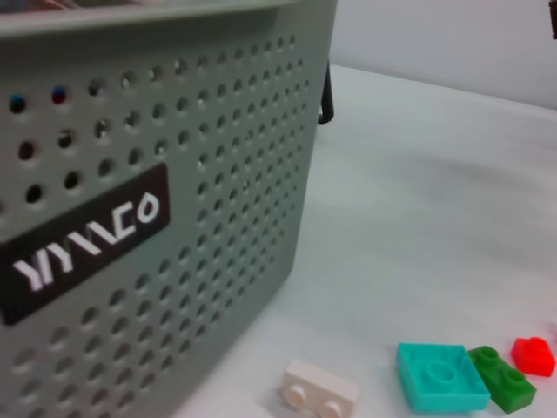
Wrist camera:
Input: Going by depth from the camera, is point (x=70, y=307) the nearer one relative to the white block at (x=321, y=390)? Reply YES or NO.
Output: YES
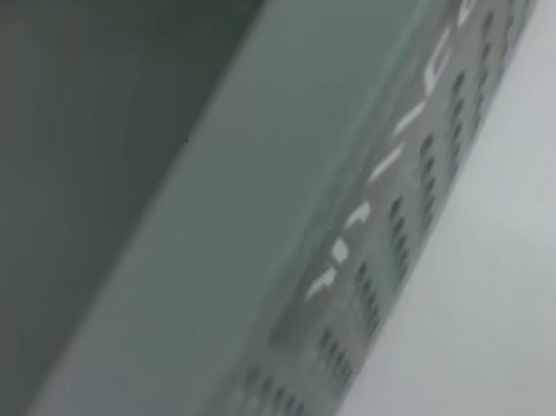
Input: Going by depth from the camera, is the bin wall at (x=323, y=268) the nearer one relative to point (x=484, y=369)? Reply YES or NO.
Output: YES
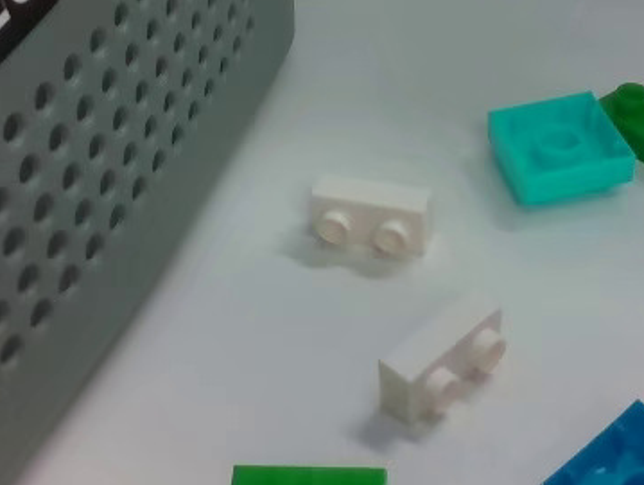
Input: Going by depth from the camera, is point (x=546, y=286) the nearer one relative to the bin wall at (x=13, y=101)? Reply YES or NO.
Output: NO
